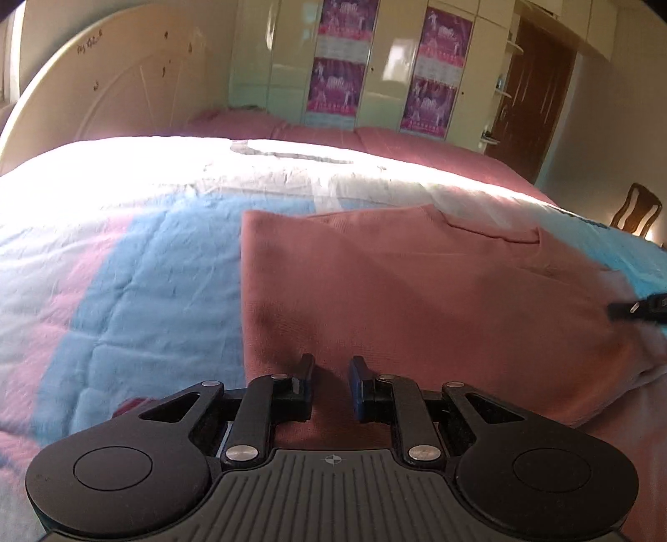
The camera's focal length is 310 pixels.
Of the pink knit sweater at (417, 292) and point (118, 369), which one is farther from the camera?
pink knit sweater at (417, 292)
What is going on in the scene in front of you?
A pinkish garment is lying partly folded on a bed, with my black gripper in front of it and another dark tool tip touching it from the right. The bed has a blue, white and pink cover. Behind it are glossy pale cupboards with purple-pink decorated panels and a brown door.
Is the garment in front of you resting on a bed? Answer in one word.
Yes
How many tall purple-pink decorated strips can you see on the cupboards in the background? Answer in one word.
Two
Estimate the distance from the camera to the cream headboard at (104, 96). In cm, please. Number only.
58.9
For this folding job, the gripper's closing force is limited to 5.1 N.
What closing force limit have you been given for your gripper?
My gripper's closing force is limited to 5.1 N.
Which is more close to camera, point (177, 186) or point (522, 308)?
point (522, 308)
